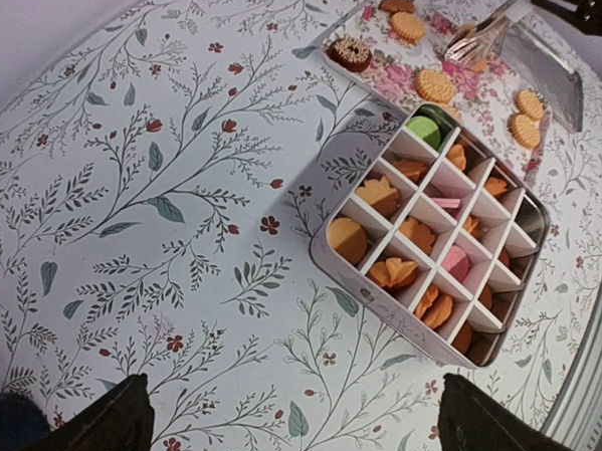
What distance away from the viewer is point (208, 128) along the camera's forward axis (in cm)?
30.9

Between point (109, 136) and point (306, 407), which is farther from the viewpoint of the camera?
point (109, 136)

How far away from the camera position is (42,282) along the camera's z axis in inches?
9.62

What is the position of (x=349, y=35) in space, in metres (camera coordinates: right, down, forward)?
(0.059, -0.228, 0.367)

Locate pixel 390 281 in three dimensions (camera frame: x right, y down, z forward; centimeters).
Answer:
(7.1, 4.4, 26.2)

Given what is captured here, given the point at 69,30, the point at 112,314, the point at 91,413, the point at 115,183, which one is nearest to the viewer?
the point at 91,413

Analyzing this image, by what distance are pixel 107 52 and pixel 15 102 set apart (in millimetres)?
126

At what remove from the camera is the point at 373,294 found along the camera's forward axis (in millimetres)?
252

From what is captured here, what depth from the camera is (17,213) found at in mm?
255

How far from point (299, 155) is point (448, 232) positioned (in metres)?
0.151

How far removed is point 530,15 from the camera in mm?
493

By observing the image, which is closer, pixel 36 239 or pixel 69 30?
pixel 36 239

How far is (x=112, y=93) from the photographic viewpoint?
0.994ft

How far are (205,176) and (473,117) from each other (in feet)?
1.031

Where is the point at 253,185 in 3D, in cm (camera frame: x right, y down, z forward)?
(-4.2, -3.6, 30.0)

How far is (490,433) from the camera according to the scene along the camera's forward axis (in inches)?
2.45

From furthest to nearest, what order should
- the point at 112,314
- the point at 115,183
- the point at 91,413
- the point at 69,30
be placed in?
the point at 69,30 > the point at 115,183 > the point at 112,314 > the point at 91,413

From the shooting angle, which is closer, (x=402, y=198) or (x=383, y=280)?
(x=383, y=280)

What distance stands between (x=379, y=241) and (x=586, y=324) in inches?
13.15

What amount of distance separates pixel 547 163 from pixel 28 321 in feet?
2.029

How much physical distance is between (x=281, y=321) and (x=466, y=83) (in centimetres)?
36.2

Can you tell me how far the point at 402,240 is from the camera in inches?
9.95

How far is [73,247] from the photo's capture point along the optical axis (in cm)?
25.8
